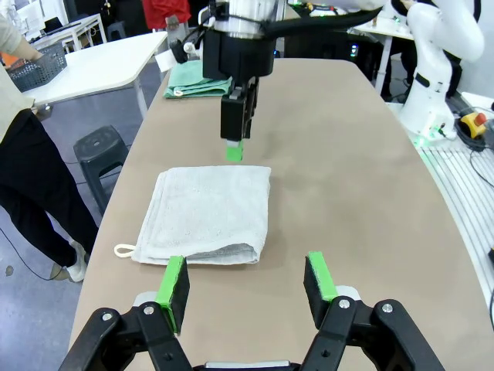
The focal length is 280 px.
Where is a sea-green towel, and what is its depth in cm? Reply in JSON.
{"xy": [186, 83], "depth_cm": 68.6}
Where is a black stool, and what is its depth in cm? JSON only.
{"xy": [102, 151], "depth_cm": 130.1}
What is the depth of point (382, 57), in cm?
170.3
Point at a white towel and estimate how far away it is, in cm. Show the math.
Pixel: (206, 216)
Opposite edges: (146, 215), (267, 215)
Size in pixels = 267 - 146 = 121 px
Real size: about 19.1 cm
Distance = focal length * real size / size in pixels = 280 * 19.1 / 121 = 44.2 cm
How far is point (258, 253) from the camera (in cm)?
36.5
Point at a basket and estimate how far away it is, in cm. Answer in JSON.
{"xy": [28, 75], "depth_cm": 88.5}
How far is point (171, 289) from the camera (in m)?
0.112
